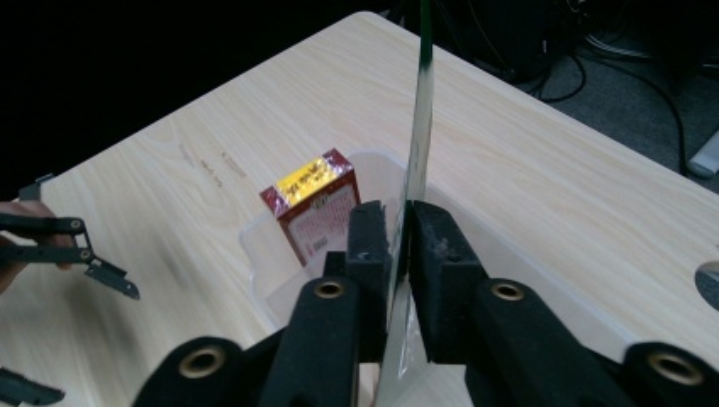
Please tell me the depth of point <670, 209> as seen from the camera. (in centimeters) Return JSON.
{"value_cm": 32.7}
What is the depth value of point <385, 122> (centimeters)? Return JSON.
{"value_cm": 42.8}
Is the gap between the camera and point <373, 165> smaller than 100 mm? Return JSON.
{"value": false}
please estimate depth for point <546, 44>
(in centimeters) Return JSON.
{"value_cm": 129.2}
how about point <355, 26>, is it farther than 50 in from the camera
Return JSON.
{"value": false}
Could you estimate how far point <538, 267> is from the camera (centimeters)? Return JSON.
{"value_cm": 21.9}
